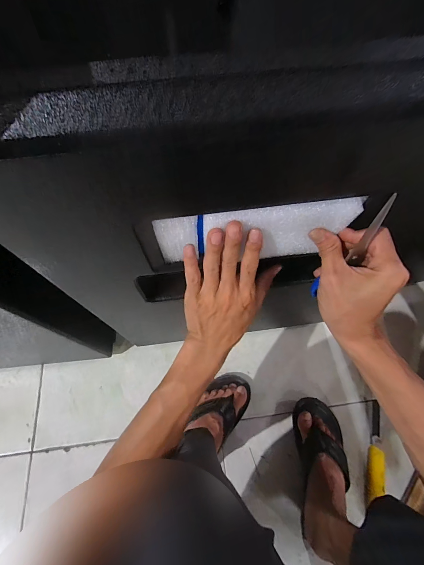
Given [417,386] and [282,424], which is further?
[282,424]

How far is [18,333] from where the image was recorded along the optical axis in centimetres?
53.3

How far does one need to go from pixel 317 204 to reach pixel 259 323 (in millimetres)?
463

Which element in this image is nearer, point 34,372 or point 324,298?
point 324,298

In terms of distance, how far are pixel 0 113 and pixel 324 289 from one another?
0.986ft

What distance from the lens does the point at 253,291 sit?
0.30 meters

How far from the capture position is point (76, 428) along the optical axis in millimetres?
580

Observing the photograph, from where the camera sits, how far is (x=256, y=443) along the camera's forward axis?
0.57 meters

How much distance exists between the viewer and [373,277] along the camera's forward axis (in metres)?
0.24

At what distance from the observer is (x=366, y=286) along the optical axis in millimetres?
247

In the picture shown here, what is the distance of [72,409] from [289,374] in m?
0.50

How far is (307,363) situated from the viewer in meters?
0.64

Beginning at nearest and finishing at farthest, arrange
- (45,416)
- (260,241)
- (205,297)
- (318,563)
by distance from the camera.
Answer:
(260,241)
(205,297)
(318,563)
(45,416)

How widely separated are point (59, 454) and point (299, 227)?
0.65m

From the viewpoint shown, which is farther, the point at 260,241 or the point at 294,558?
the point at 294,558

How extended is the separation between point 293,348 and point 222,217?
20.04 inches

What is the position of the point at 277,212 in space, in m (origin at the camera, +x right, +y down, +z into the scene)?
(0.058, -0.062, 0.236)

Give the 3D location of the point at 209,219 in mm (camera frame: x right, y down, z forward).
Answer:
(-2, -56, 238)

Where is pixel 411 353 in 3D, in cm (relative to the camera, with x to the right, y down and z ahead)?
(48.9, 17.5, 65.5)

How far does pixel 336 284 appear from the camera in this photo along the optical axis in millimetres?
261

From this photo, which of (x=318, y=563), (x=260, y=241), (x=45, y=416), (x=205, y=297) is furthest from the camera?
(x=45, y=416)

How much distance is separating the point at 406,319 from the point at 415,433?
20.23 inches

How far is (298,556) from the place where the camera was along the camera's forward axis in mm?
498
